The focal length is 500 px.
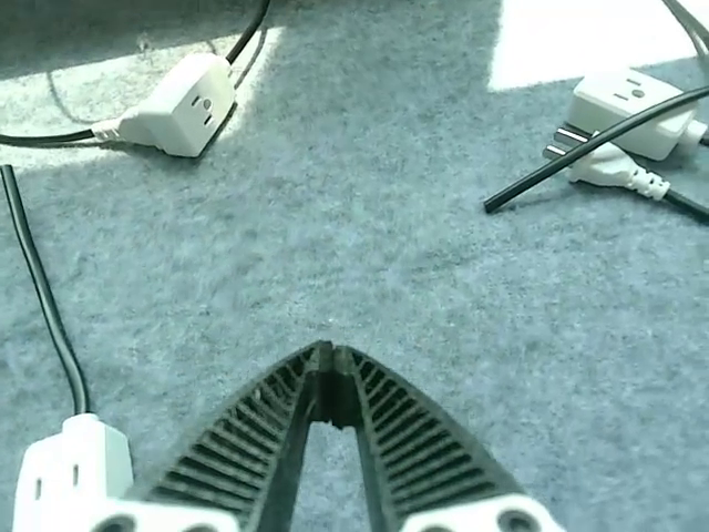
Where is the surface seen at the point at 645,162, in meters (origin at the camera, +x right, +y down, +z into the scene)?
(0.125, -0.047, 0.226)

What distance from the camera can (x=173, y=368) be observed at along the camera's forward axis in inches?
7.46

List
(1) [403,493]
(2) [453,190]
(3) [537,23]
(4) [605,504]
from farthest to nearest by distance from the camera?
(3) [537,23] → (2) [453,190] → (4) [605,504] → (1) [403,493]

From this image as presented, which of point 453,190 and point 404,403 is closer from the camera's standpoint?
point 404,403

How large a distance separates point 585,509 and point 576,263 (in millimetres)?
91

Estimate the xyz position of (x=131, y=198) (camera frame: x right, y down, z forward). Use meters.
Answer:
(-0.111, -0.032, 0.234)

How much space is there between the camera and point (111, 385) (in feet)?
0.61

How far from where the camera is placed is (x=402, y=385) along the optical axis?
0.351 feet

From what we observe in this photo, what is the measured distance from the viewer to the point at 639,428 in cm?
16.9

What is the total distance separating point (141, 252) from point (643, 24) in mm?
289

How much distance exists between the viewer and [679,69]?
0.26 metres

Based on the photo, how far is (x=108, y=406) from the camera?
18.3 cm

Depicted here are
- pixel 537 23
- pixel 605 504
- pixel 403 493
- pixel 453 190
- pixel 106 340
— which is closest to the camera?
pixel 403 493

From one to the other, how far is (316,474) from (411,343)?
57 millimetres

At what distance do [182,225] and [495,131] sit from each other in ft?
0.51

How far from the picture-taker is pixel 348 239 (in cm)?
21.5

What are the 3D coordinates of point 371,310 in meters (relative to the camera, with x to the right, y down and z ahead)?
(0.001, 0.017, 0.197)

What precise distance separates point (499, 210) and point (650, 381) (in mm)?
89

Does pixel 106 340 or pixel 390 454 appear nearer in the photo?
pixel 390 454

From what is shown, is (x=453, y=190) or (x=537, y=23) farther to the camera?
(x=537, y=23)

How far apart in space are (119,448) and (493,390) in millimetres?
130

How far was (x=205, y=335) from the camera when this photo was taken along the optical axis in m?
0.20

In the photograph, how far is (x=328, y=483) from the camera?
166mm
